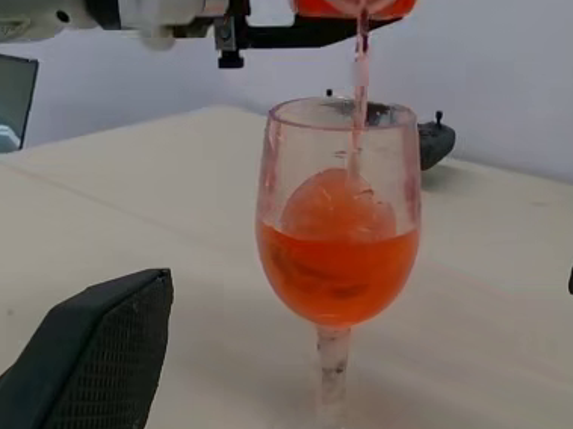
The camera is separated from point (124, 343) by 8.2 cm.
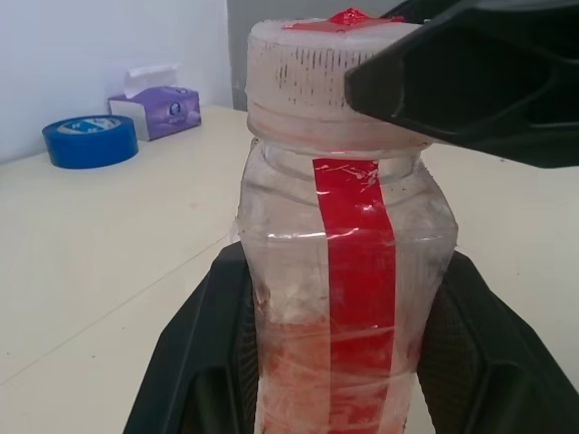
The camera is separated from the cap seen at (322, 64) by 5.9 cm.
